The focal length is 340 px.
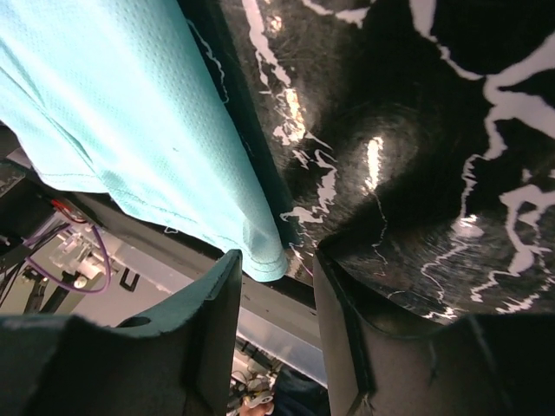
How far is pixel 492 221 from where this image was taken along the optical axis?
0.080 meters

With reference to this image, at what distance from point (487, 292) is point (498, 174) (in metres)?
0.053

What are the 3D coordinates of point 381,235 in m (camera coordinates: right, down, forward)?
(0.033, 0.008, 0.111)

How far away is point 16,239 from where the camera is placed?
0.399m

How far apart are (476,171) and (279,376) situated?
1097 mm

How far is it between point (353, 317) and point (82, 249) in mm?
1035

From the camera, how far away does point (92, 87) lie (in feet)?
0.388

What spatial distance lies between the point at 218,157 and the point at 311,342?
0.855ft

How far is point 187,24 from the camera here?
0.080 metres

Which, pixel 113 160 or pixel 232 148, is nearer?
pixel 232 148

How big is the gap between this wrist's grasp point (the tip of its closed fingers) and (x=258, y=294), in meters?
0.140

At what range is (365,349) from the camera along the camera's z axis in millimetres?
60

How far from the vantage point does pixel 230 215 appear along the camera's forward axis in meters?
0.143

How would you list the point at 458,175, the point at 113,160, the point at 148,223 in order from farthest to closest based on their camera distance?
the point at 148,223 > the point at 113,160 > the point at 458,175

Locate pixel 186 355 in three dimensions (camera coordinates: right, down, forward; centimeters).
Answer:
(-1.7, 2.6, 6.1)

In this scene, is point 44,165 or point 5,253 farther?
point 5,253

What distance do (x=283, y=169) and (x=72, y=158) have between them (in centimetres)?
14.6

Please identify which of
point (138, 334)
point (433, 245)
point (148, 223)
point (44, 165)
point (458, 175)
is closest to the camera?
point (138, 334)

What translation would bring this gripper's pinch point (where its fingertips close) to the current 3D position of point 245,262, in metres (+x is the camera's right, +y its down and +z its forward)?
(-0.015, 0.004, 0.009)

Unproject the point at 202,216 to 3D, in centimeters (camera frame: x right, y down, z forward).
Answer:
(-3.7, 0.2, 16.1)

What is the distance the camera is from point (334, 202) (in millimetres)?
110

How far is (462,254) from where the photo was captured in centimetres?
9.6

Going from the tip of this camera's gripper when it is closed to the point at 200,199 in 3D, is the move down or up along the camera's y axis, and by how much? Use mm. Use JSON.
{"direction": "up", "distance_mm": 25}

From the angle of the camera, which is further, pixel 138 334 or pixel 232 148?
pixel 232 148

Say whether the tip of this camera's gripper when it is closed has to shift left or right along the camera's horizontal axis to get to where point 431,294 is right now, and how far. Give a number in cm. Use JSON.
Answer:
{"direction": "right", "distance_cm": 5.8}

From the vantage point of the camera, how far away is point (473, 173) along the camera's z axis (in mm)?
72

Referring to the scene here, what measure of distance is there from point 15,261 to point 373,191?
472 millimetres
